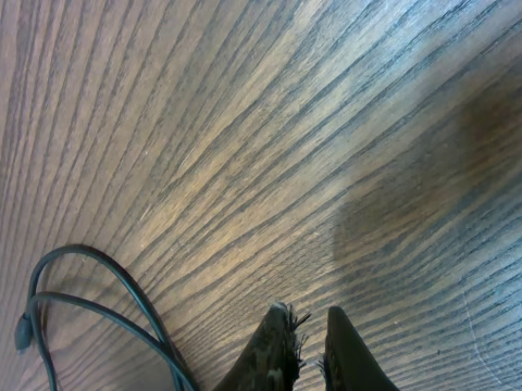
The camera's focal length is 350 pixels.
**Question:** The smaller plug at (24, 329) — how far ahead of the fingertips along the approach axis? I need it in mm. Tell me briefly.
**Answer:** About 116mm, forward only.

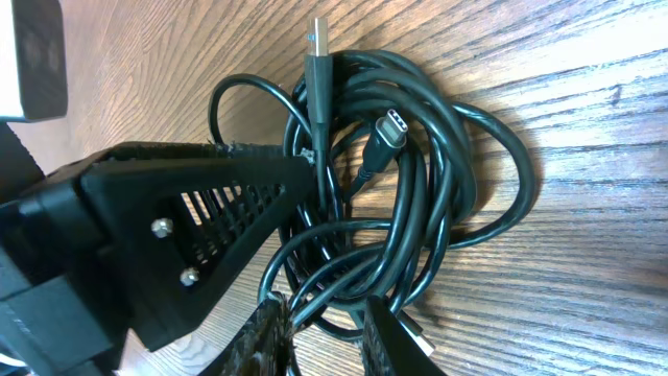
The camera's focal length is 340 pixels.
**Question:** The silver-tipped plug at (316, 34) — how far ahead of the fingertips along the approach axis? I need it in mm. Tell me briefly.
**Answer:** About 64mm, forward only.

